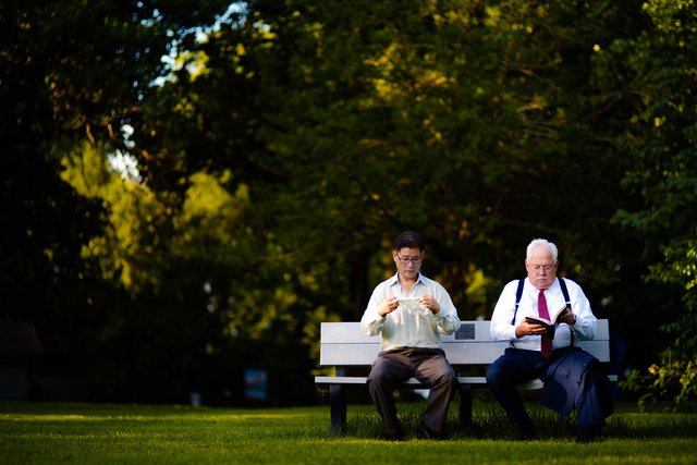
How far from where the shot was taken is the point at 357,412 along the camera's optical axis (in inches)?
1104

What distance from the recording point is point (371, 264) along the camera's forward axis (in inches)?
2879

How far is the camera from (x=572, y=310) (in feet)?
63.4

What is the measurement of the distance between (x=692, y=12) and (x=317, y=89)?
16475mm

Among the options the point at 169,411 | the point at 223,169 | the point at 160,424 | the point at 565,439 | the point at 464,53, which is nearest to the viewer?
the point at 565,439

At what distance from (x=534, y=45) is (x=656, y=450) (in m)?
26.5

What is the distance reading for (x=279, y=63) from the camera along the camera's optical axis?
152 ft

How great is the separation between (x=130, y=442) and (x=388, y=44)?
81.5 feet

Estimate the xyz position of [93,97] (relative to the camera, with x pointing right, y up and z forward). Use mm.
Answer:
(-4328, 2289, 41844)

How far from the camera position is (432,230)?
4787 cm

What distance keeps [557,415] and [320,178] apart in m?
23.6

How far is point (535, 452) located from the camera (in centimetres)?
1691

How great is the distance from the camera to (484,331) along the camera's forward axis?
21.3 m

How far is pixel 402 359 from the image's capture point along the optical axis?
1984cm

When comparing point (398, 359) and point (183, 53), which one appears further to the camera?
point (183, 53)

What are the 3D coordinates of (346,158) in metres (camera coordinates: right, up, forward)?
(-0.03, 1.35, 45.12)

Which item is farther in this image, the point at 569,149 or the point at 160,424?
the point at 569,149

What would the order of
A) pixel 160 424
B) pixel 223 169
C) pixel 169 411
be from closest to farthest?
1. pixel 160 424
2. pixel 169 411
3. pixel 223 169

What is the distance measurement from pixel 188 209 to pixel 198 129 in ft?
87.7

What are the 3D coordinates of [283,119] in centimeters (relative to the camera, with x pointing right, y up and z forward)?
(-121, 211, 4600)

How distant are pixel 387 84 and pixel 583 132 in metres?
5.02

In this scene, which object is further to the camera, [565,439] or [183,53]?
[183,53]

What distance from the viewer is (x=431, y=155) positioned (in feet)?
142
